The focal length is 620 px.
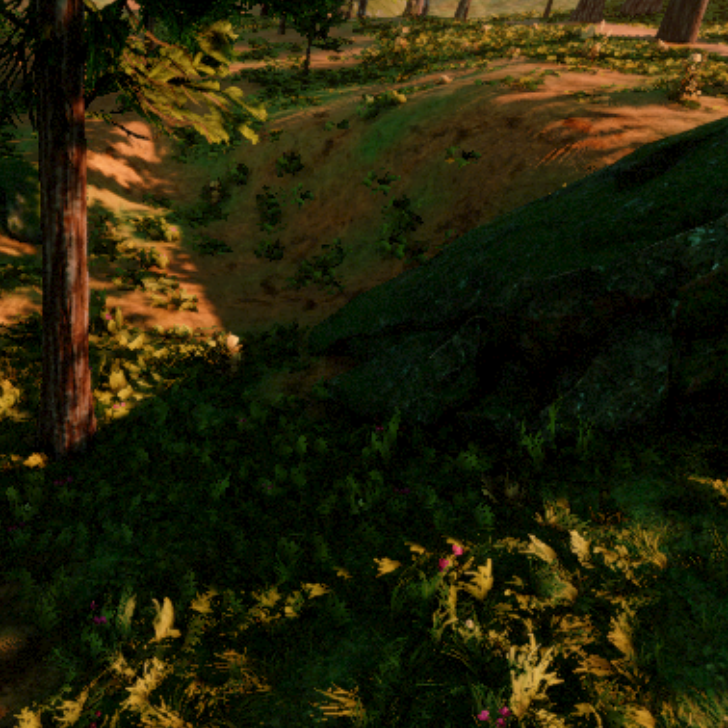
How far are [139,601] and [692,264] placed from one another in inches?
186

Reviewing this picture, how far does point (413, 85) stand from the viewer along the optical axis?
1442 cm

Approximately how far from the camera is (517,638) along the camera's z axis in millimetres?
4060

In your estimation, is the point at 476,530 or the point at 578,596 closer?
the point at 578,596

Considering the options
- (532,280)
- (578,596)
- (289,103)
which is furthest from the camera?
(289,103)

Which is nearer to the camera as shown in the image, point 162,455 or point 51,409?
point 51,409

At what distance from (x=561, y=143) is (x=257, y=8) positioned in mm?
35660

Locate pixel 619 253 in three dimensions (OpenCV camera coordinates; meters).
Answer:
(1.88, -0.87, 4.90)

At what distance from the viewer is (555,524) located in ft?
15.5

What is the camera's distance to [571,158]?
934 cm

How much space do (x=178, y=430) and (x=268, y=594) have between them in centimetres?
334

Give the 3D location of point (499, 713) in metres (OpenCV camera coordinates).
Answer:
(0.65, 1.75, 3.54)

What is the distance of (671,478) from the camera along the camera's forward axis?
16.1 ft

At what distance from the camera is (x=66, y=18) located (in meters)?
4.42

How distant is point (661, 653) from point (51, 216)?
5515 mm

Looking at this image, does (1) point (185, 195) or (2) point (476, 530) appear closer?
(2) point (476, 530)

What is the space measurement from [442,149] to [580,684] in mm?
9049

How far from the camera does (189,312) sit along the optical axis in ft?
32.8

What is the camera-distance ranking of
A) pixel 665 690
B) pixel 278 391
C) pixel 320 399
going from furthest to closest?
pixel 278 391 > pixel 320 399 > pixel 665 690

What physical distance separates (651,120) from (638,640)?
843 cm

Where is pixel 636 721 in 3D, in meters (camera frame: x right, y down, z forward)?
(1.32, 1.75, 3.58)

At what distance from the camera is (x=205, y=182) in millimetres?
14148

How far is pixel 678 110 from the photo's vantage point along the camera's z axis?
1033 centimetres
